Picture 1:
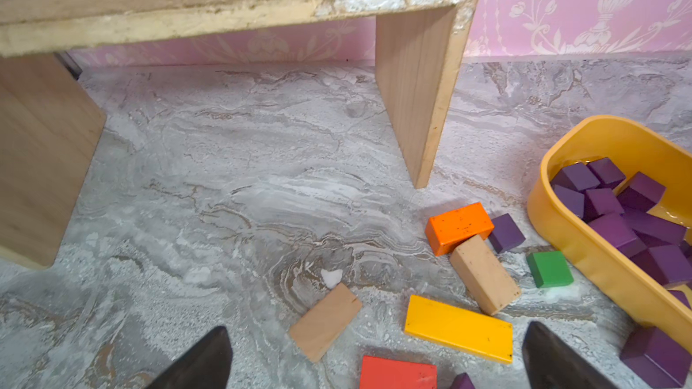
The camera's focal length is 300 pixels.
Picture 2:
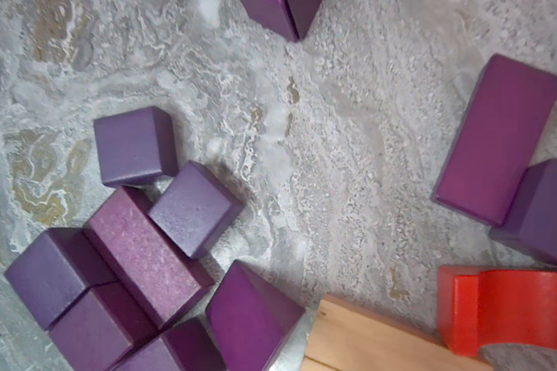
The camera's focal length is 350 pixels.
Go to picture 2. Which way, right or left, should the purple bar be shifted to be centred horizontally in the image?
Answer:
right
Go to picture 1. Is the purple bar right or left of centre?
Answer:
right
